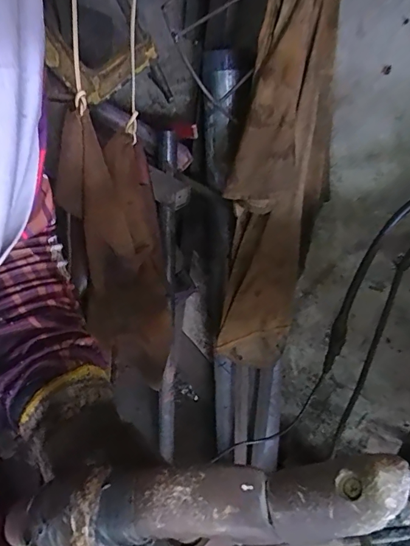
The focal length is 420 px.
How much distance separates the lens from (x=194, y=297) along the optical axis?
48.21 inches

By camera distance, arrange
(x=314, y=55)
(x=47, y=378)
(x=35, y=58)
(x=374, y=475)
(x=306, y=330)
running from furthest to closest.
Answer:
(x=306, y=330)
(x=314, y=55)
(x=47, y=378)
(x=35, y=58)
(x=374, y=475)

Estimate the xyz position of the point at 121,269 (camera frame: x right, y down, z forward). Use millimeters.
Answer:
(-127, -5, 637)

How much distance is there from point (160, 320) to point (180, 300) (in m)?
0.25

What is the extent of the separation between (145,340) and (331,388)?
468mm

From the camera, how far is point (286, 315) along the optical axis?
0.86 meters

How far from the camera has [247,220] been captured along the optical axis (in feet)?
2.32

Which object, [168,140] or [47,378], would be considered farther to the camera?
[168,140]

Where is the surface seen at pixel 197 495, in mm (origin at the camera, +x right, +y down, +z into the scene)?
(-3, 81, 153)

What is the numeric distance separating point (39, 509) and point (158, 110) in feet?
3.27

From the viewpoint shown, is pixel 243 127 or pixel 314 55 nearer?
pixel 314 55

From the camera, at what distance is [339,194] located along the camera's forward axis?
81.9 centimetres

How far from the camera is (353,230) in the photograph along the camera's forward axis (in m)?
0.81

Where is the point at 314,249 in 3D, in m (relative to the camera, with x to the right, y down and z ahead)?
(0.231, -0.049, 0.910)

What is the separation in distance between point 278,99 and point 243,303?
0.41 meters

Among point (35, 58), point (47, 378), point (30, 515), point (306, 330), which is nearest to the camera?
point (30, 515)

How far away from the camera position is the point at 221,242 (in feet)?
2.92

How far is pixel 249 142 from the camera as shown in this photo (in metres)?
0.63

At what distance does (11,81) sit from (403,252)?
726 mm

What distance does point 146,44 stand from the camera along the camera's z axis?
0.60 m

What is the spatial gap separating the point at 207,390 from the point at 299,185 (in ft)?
2.83

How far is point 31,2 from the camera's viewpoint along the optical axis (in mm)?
207

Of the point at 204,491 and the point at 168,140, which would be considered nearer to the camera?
the point at 204,491
